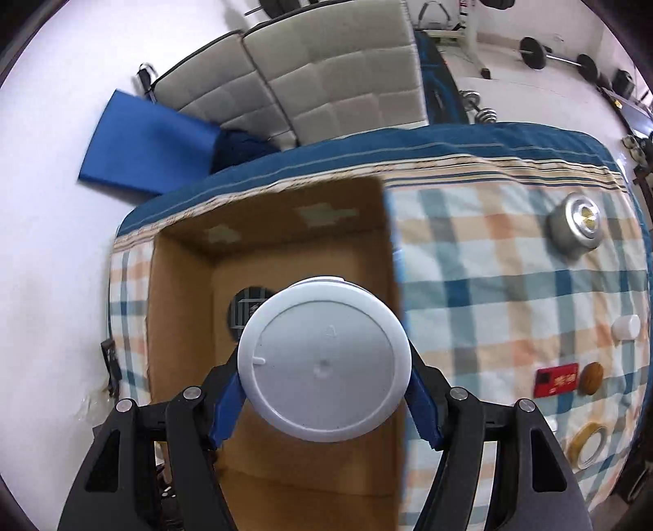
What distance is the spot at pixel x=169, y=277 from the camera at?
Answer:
26.2 centimetres
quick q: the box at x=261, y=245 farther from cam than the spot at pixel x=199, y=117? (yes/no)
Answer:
no
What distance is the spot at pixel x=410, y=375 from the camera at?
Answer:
8.7 centimetres
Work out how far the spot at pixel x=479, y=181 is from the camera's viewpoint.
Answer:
25.1 centimetres
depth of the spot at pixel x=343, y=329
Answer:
9.1 centimetres
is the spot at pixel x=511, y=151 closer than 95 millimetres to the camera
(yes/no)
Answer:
no
